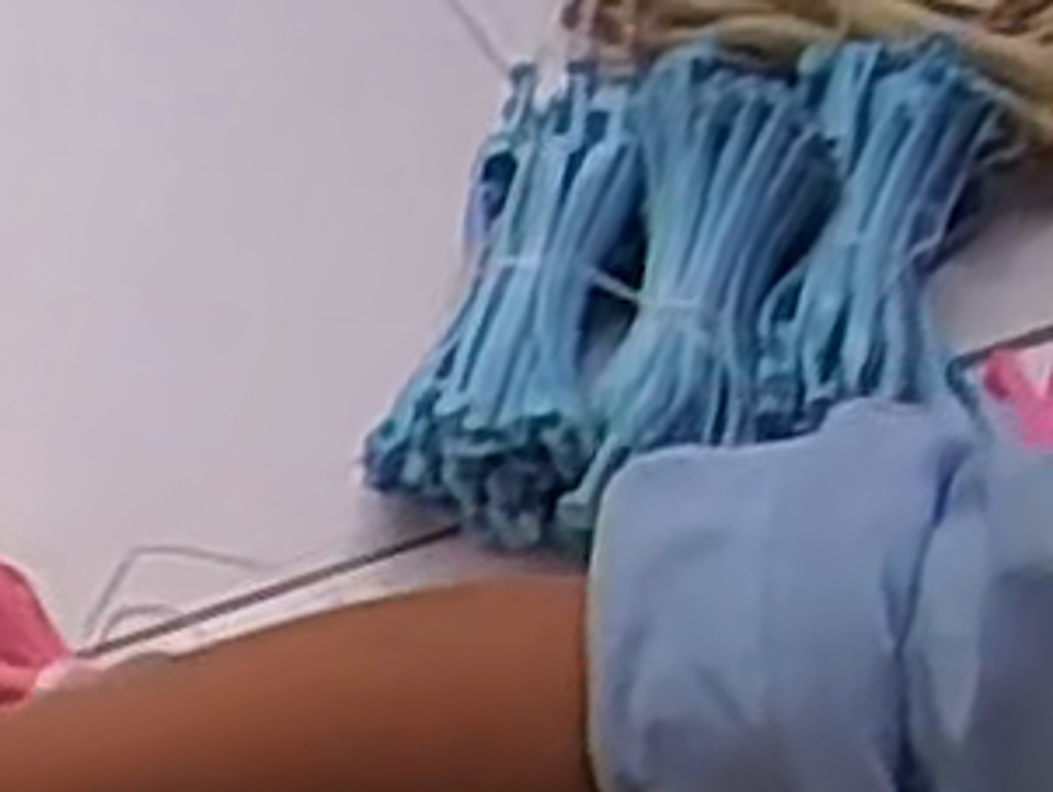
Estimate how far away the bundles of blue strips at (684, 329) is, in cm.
95.6
